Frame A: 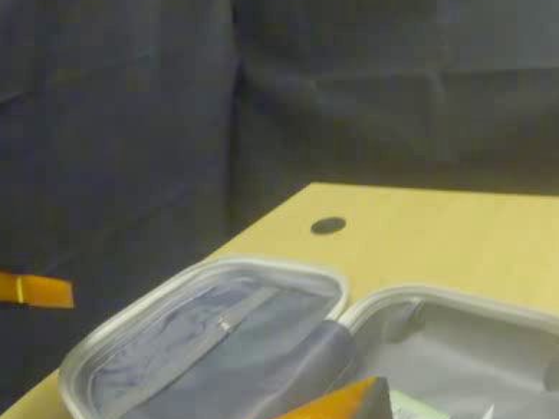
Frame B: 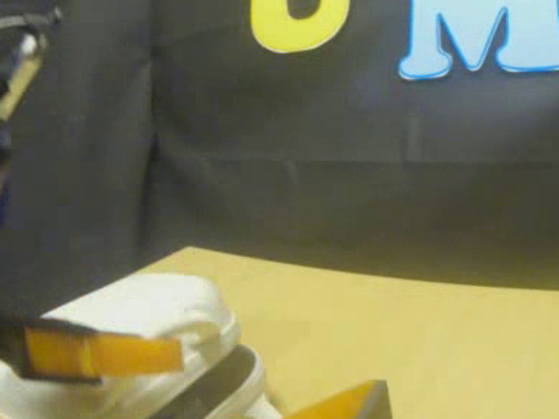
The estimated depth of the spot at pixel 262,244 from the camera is 115 cm.
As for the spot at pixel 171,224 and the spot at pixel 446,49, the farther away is the spot at pixel 171,224.
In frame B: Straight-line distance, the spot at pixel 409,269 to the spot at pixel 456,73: 44 cm.
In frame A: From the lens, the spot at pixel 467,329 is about 35 cm away.
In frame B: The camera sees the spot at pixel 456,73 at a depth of 73 cm.
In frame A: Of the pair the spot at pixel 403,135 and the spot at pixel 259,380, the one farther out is the spot at pixel 403,135.
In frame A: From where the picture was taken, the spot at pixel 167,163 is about 108 cm away.
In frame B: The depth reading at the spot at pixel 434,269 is 85 cm.
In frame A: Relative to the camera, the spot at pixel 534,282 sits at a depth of 43 cm.
